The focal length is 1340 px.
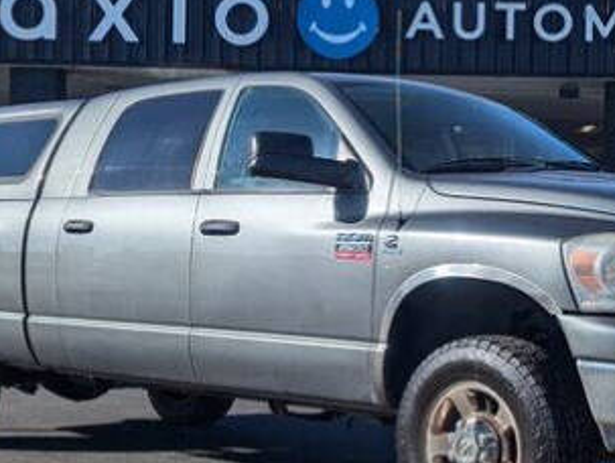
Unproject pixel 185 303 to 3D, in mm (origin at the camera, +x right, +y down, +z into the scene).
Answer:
(-574, 341, 6413)

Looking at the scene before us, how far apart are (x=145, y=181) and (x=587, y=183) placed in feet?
7.94

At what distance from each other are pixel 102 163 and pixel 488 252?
8.83ft

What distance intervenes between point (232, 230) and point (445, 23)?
13157mm

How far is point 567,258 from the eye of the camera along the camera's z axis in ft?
16.5

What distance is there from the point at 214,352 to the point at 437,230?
1.40 m

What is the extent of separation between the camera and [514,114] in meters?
6.83

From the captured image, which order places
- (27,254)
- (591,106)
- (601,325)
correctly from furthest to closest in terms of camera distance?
(591,106), (27,254), (601,325)

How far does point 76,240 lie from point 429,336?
2150 millimetres

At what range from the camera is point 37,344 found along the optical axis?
24.0 ft

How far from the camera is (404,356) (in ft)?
18.9

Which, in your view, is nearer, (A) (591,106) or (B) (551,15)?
(B) (551,15)

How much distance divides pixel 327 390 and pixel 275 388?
0.32 meters

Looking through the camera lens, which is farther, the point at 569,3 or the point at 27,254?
the point at 569,3

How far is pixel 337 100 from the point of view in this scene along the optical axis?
20.2 feet

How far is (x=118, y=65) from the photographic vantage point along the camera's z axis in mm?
19142

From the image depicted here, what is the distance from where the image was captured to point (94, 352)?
695 centimetres

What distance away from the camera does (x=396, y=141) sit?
19.5ft

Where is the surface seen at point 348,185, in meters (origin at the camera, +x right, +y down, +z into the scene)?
(0.17, -0.20, 5.77)

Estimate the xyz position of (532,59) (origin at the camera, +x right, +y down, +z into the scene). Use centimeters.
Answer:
(319, -244, 1887)

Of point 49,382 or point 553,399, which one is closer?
point 553,399

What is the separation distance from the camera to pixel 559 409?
4997 millimetres

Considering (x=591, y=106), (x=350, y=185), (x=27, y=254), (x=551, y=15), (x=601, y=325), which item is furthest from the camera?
(x=591, y=106)
